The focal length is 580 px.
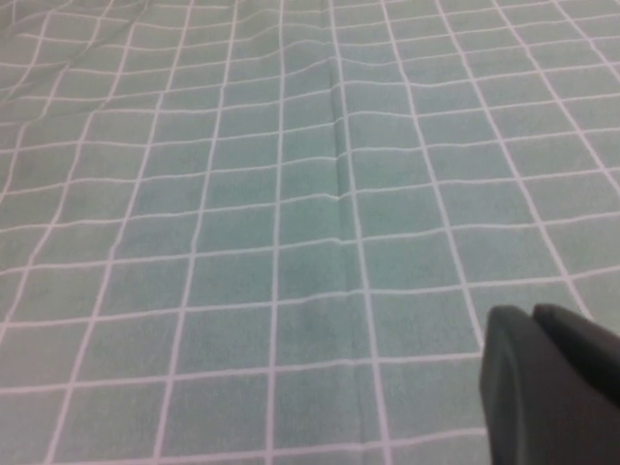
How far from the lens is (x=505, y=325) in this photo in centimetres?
9.8

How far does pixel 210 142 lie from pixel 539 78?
231mm

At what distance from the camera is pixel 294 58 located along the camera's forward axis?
1.531 ft

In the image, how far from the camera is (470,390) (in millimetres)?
243

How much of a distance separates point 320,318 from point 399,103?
0.193 metres

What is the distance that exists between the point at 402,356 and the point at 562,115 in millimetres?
213

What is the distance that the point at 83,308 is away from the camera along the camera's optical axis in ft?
0.997

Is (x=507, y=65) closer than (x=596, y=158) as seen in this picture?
No

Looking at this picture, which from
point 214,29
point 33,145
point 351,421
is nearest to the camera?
point 351,421

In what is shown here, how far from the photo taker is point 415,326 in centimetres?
26.9

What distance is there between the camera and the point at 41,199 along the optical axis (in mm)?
375

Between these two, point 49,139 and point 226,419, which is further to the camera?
point 49,139

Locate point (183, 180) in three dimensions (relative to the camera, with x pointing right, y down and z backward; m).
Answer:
(-0.075, -0.037, -0.373)

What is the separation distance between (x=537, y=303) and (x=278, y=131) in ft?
0.679

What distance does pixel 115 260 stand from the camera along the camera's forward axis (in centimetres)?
32.7

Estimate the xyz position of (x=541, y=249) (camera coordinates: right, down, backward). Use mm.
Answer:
(119, 5, -295)

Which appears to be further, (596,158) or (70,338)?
(596,158)

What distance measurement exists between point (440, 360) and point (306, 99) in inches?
9.27

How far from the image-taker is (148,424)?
251 mm

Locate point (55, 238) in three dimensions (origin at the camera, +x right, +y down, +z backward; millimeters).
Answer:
(-145, 0, -346)

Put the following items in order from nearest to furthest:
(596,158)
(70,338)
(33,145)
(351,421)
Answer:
(351,421), (70,338), (596,158), (33,145)

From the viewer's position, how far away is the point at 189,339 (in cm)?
28.1

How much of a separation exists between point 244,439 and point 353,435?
0.145 ft
